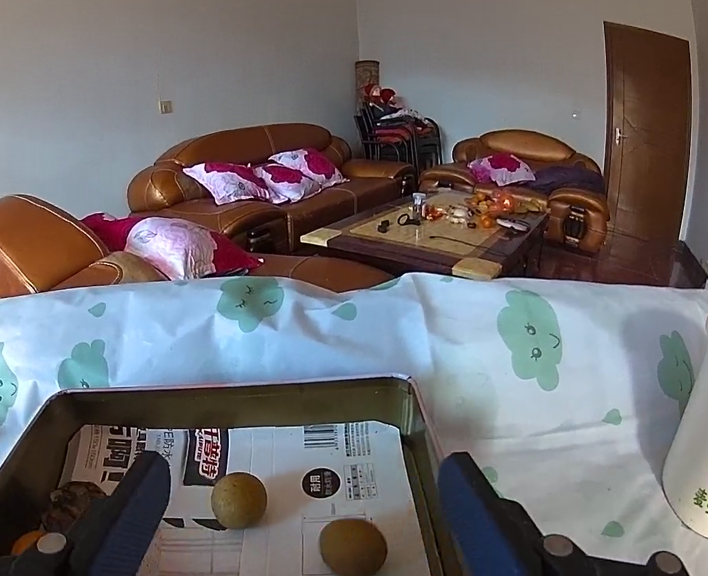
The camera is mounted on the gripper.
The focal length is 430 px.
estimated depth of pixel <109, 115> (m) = 2.2
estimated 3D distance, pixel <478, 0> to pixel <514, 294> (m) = 4.5
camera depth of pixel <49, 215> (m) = 1.0
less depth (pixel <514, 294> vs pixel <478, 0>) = pixel <514, 294>
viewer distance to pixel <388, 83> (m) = 4.2
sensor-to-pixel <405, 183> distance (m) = 3.5
